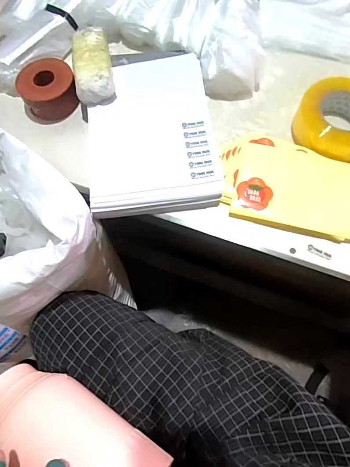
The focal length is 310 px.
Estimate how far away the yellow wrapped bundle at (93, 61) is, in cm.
53.3
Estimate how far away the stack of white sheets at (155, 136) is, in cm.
52.1
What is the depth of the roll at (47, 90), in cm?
54.4
